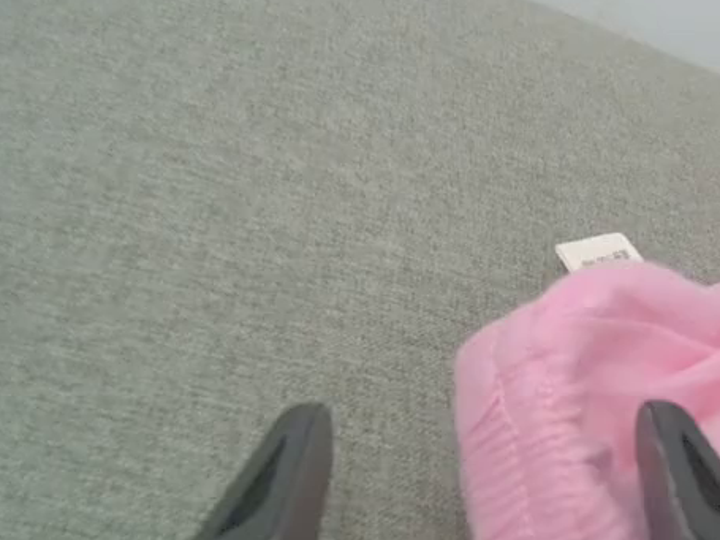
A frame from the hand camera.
Q: Estimate the camera's range to the surface at (341, 206). In centimeters, please.
A: 17.9
Q: Could you tell me how far apart the surface at (109, 417) and the surface at (477, 11) really are, in centimeters?
A: 20.0
Q: From the camera, how far is the surface at (271, 322), in centimeters?
A: 15.2
Q: How far from the camera would you say the surface at (380, 409) is, in centimeters?
A: 14.3
Q: Report the depth value at the surface at (109, 417). In centimeters, please.
A: 13.3
Q: How long would a straight line from the surface at (179, 79) to the surface at (341, 206) be, in centimeters?
A: 5.4
Q: For this image, determine the depth of the surface at (179, 79). In centimeters, please.
A: 20.0
Q: In terms of depth, which comes first from the camera: the surface at (54, 86) or the surface at (477, 11)?
A: surface at (54, 86)
